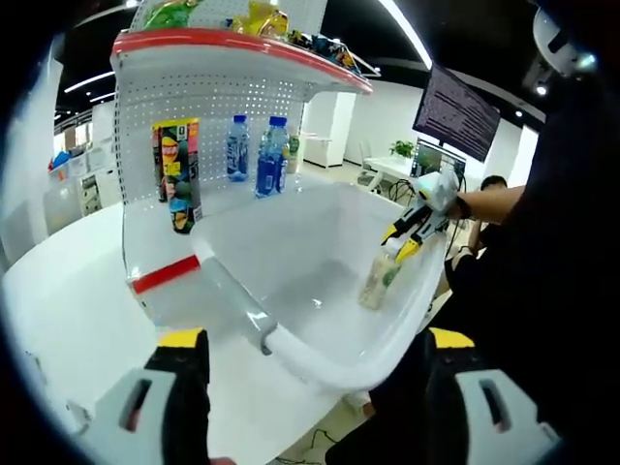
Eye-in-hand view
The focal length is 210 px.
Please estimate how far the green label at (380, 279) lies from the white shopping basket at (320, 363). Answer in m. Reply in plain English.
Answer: Estimated: 0.317 m.
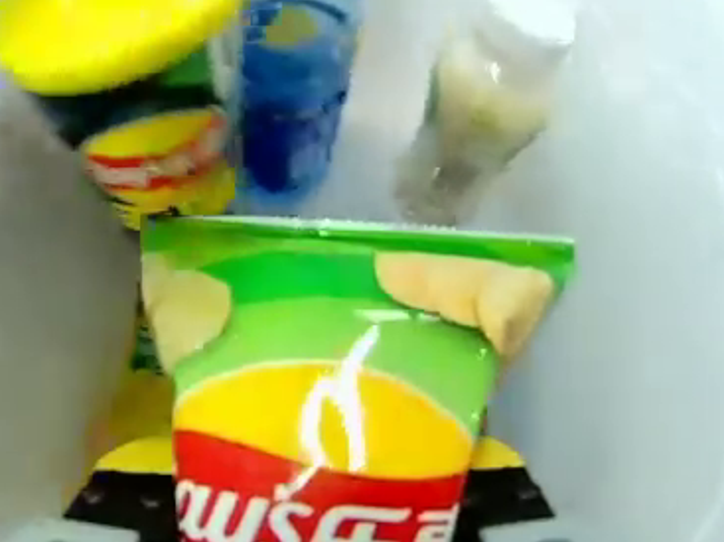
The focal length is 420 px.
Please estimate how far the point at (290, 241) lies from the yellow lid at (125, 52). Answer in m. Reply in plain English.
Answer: Estimated: 0.052 m.
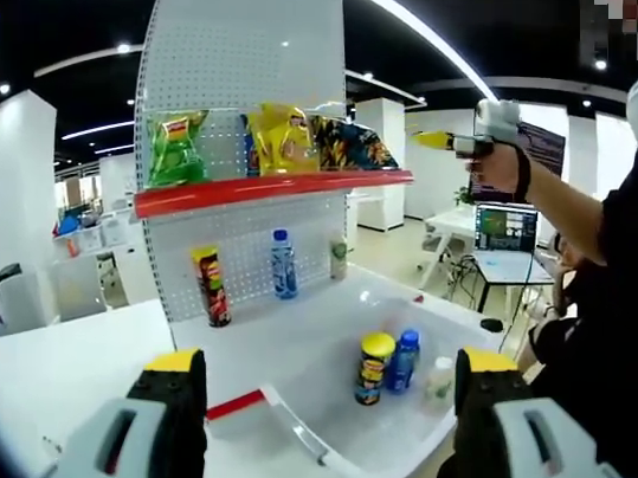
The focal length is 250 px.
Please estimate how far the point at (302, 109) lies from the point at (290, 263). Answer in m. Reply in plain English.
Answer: Estimated: 0.496 m.
